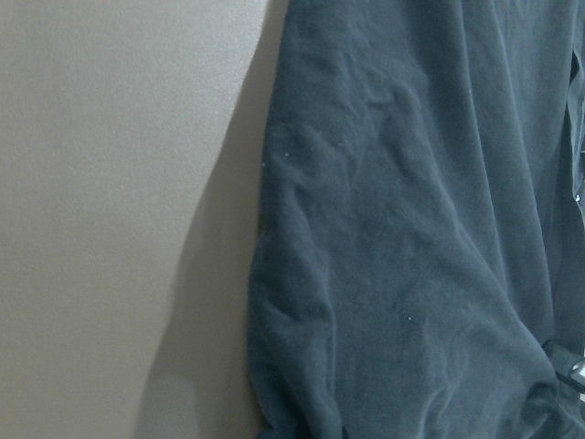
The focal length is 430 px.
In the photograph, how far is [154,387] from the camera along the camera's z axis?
0.484ft

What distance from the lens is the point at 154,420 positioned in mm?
148

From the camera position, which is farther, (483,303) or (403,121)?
(483,303)

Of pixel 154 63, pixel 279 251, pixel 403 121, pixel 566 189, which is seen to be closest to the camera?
pixel 154 63

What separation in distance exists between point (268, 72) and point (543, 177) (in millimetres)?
247

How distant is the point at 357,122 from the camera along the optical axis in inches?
7.26

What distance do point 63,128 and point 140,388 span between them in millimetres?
88

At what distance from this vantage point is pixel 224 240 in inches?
6.36

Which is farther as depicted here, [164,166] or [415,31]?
[415,31]

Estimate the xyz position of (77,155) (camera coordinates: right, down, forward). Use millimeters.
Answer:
(-66, -20, 129)

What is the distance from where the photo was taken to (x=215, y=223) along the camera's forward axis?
15.9cm

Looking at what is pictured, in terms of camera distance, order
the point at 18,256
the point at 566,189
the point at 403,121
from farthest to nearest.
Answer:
1. the point at 566,189
2. the point at 403,121
3. the point at 18,256

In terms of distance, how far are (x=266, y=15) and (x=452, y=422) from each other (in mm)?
218

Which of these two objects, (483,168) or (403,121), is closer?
(403,121)

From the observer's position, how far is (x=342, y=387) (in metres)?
0.184

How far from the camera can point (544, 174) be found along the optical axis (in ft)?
1.039

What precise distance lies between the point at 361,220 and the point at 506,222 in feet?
0.454

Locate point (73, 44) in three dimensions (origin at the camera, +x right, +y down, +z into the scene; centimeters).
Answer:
(-6.6, -5.3, 12.7)

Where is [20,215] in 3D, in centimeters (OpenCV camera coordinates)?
(-7.8, -0.2, 12.1)

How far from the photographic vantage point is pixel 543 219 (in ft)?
1.045

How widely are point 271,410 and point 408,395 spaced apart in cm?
6.8

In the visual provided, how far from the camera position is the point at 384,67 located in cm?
19.5
